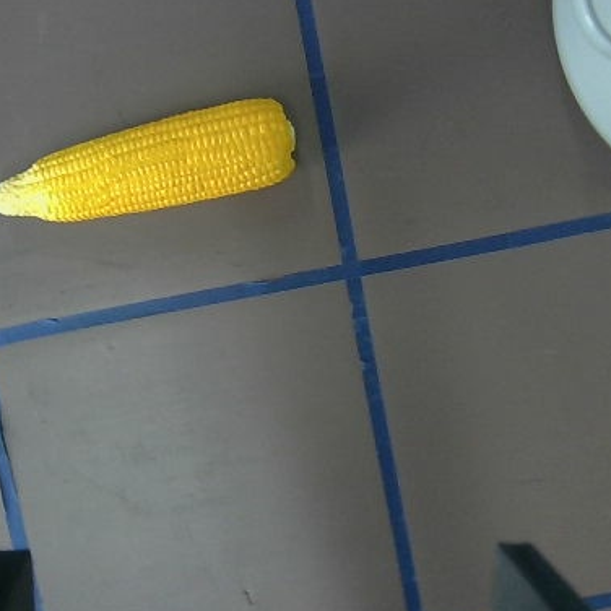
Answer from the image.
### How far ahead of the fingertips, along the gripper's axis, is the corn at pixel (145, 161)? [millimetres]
273 mm

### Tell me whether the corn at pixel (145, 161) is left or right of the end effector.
Left

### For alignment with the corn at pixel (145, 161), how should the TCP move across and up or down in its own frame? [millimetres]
Left by 42 mm, up by 103 mm

